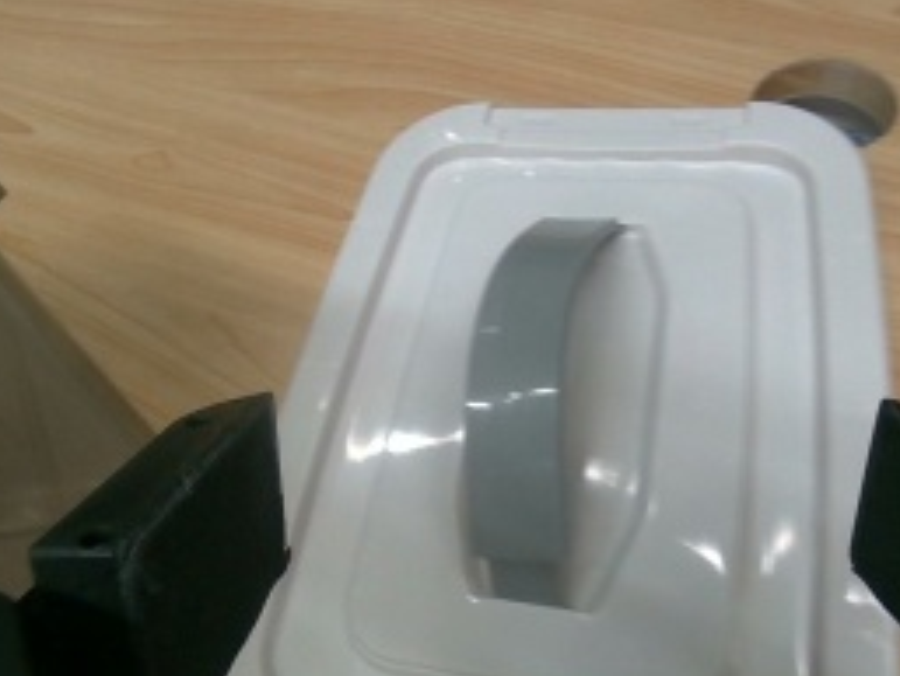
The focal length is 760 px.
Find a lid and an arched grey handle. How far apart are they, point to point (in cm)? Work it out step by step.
Lid: at (572, 642), depth ≈ 19.4 cm
Arched grey handle: at (516, 362), depth ≈ 18.4 cm
Difference across the image ≈ 7.2 cm
Depth difference = 19.4 − 18.4 = 1.0 cm
Straight-line distance = √(difference across the image² + depth difference²) = √(7.2² + 1.0²) = 7.3 cm
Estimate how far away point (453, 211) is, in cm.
27.2
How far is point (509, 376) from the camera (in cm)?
18.3
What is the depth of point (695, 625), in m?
0.191
